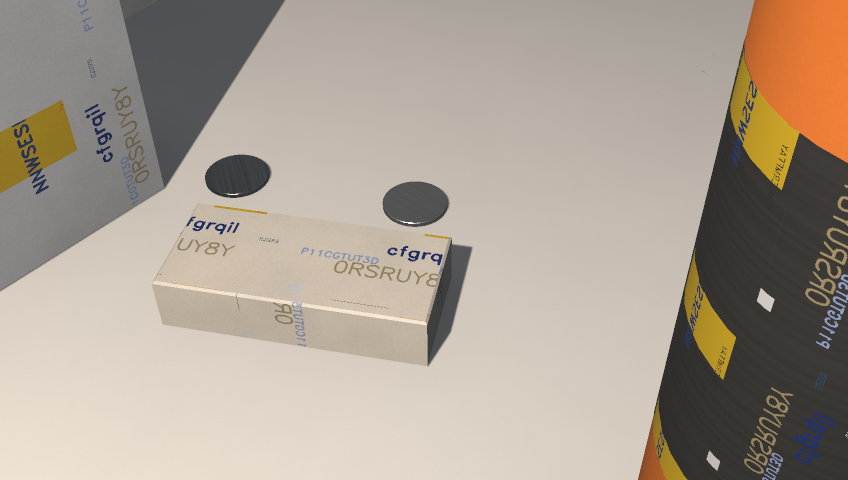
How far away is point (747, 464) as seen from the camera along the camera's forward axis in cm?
20.8

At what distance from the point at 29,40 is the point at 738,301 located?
0.234 meters

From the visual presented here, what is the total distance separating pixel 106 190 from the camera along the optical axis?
1.194 feet

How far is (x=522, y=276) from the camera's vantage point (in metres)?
0.350

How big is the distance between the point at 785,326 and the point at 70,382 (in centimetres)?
22.6

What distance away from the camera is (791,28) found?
157 millimetres

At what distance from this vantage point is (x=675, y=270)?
0.352m

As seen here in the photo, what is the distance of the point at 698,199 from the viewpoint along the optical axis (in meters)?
0.380

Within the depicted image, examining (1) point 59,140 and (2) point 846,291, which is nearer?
(2) point 846,291

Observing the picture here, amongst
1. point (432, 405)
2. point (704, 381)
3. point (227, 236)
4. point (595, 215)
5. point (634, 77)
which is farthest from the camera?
point (634, 77)

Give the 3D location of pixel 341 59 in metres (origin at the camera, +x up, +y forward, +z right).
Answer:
(0.083, 0.456, -0.038)

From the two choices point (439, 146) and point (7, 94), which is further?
point (439, 146)

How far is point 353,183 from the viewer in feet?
1.276

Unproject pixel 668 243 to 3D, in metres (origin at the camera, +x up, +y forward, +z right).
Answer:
(-0.001, 0.362, 0.090)

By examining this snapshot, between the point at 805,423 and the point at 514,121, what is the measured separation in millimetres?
246

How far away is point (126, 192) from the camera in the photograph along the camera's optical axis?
372 millimetres

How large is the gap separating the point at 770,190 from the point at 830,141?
0.058 feet

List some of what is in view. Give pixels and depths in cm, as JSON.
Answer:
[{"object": "box", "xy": [307, 283], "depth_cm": 31.8}]
